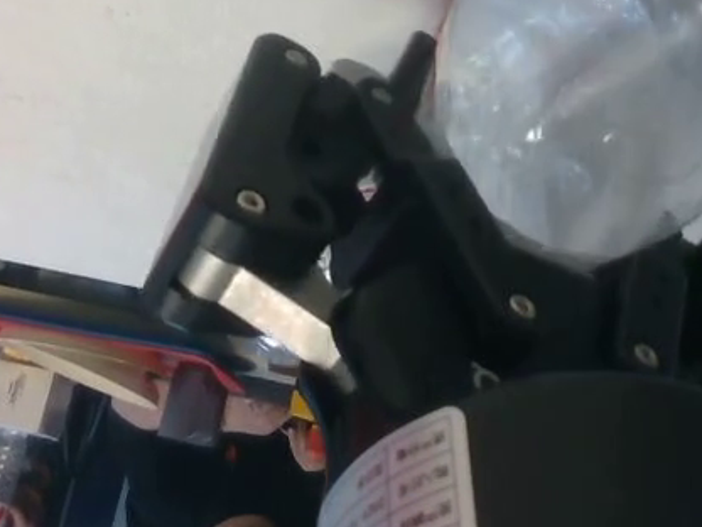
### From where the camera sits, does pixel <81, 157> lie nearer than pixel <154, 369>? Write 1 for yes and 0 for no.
1

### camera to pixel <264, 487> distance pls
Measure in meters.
1.927

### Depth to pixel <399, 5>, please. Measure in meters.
0.254

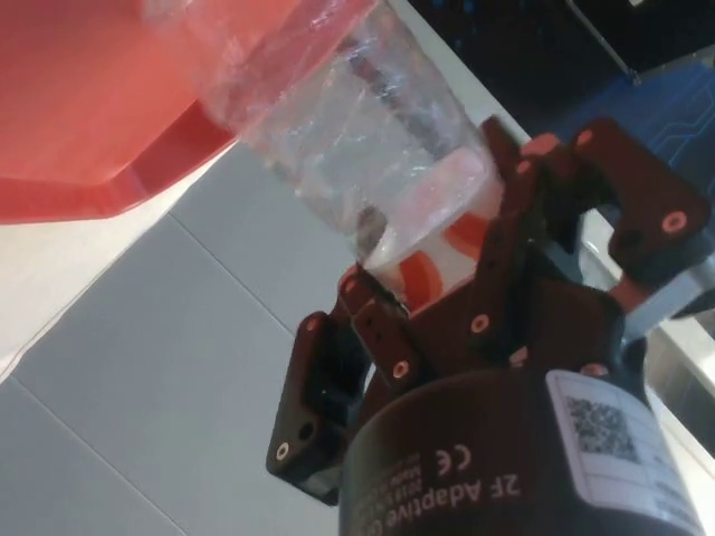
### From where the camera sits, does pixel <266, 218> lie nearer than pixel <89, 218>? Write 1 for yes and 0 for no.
0

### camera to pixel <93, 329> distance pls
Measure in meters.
1.254

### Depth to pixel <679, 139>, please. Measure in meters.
2.437

